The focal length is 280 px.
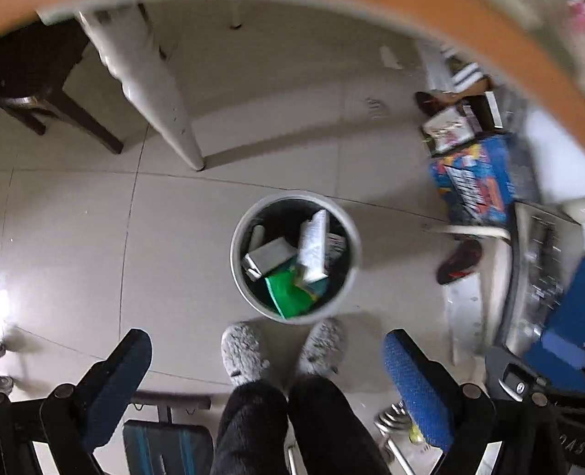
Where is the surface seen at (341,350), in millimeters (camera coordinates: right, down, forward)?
(141, 313, 730)

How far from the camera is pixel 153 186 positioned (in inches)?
28.58

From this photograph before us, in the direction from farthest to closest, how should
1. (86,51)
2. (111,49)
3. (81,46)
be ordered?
(86,51)
(81,46)
(111,49)

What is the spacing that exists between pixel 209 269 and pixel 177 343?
241mm

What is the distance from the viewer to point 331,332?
29.04 inches

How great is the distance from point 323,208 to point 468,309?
0.738 meters

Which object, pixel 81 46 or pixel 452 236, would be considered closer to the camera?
pixel 81 46

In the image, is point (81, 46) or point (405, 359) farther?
point (81, 46)

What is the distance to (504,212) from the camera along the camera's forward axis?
614 millimetres

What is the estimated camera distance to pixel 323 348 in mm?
709

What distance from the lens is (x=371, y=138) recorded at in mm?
847

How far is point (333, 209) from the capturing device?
538 mm

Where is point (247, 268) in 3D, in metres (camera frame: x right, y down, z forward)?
(-0.083, 0.057, 0.505)

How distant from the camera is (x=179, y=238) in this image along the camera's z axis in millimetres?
731

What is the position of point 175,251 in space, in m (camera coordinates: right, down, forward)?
(-0.323, 0.038, 0.727)

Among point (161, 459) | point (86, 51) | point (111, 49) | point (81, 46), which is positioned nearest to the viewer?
point (111, 49)

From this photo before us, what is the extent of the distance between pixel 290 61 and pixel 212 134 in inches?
14.89

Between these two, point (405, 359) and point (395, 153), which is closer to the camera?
point (405, 359)

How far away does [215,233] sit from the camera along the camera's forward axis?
74.9 centimetres

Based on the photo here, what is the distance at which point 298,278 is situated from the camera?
0.503m

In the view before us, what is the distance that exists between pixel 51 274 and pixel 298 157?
87.8 cm

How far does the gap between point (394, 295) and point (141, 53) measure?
2.846ft

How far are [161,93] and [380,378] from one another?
0.958 m
